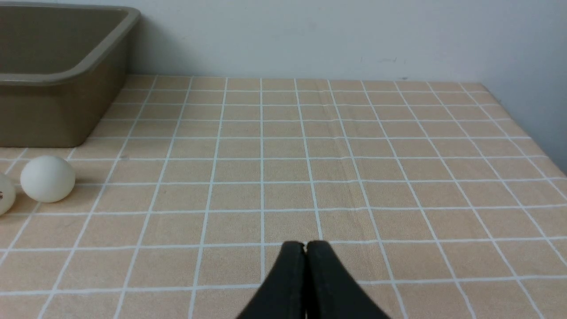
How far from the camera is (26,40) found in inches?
20.22

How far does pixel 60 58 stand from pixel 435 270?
0.517 m

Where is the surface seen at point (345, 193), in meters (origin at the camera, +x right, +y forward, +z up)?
(0.050, 0.377, -0.025)

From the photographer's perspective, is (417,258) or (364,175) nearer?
(417,258)

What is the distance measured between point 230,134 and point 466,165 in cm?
25.6

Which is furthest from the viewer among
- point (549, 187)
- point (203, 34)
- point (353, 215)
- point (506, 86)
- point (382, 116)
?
point (506, 86)

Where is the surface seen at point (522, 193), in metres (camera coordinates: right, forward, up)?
(0.222, 0.389, -0.026)

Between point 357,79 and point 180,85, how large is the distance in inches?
9.85

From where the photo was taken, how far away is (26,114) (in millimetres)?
375

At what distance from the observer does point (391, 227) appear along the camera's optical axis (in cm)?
34.3

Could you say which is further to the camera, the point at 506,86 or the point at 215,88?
the point at 506,86

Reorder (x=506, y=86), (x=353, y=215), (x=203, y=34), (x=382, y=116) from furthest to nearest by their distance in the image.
1. (x=506, y=86)
2. (x=203, y=34)
3. (x=382, y=116)
4. (x=353, y=215)

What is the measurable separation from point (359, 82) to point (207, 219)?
0.337 meters

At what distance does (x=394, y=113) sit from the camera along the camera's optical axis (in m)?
0.509

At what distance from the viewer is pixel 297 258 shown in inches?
4.02

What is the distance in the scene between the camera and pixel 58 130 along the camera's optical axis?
1.291 ft

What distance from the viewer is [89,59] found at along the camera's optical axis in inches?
14.80

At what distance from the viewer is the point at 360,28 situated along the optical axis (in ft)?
1.770

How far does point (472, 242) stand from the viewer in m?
0.334

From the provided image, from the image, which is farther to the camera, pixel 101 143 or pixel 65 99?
pixel 101 143

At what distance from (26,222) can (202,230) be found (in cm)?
14.3

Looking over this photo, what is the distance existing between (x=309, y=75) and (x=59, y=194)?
360 millimetres

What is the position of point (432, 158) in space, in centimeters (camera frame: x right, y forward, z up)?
(15.0, 43.2, 0.9)
